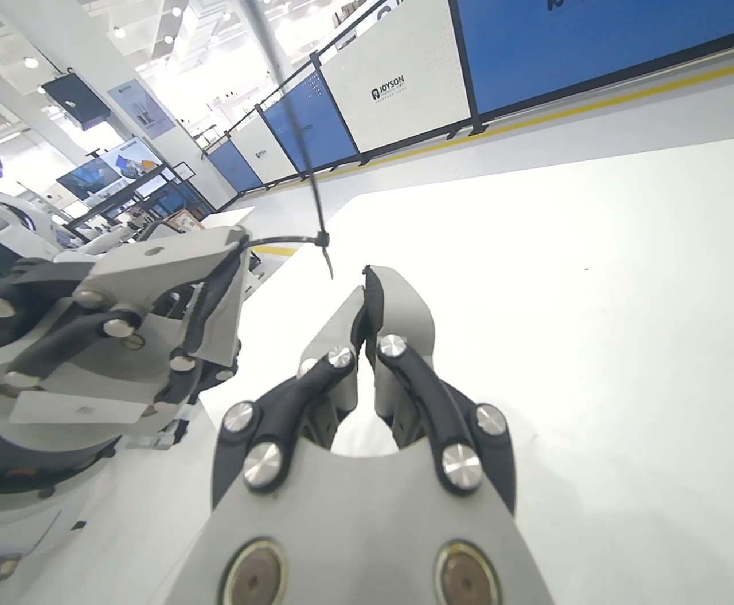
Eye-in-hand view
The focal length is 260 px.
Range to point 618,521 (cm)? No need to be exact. 15 cm.
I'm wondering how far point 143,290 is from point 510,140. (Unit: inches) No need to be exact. 88 in.
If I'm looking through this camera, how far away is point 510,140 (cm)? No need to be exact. 183 cm.
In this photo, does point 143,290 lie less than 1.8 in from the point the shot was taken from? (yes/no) No.
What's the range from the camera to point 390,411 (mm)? 91 mm.
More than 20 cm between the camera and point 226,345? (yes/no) No.
